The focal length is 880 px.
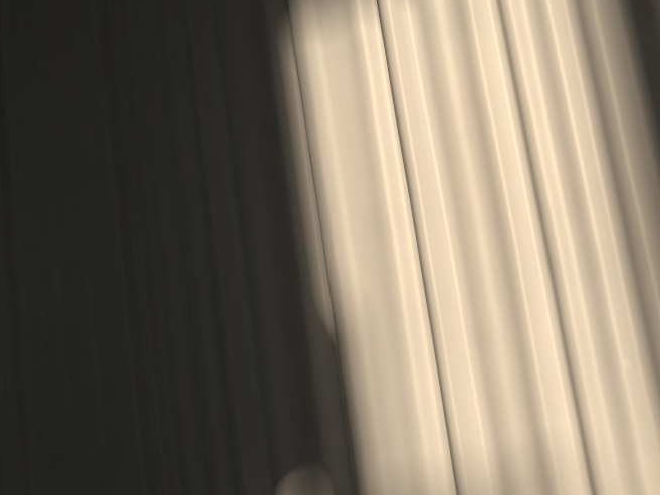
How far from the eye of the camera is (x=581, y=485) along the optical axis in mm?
4131

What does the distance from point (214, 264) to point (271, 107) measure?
993 millimetres

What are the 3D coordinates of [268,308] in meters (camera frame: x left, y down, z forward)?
(0.36, 0.36, 5.19)

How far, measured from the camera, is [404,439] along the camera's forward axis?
4597 millimetres

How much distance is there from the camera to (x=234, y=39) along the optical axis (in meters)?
5.74

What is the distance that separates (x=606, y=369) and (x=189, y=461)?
101 inches

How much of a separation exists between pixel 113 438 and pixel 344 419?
1718mm

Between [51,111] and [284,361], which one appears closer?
[284,361]

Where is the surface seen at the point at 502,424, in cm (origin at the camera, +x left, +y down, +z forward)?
(-86, 87, 433)

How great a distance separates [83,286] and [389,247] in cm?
237

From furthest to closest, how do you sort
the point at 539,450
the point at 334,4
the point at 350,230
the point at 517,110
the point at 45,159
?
the point at 45,159, the point at 334,4, the point at 350,230, the point at 517,110, the point at 539,450

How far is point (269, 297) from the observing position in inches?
205

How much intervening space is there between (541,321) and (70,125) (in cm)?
375

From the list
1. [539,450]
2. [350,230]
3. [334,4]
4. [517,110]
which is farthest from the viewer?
[334,4]

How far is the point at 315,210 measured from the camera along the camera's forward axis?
17.3 feet

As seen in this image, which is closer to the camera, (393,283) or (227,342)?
(393,283)

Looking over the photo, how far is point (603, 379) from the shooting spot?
415 centimetres

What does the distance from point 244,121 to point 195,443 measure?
6.54 feet

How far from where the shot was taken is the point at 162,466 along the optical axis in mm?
5350

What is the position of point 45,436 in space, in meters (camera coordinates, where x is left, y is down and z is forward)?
(1.99, 1.31, 6.02)

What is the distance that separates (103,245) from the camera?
603 cm

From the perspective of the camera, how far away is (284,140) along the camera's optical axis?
5.38 m

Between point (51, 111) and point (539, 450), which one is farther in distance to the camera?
point (51, 111)
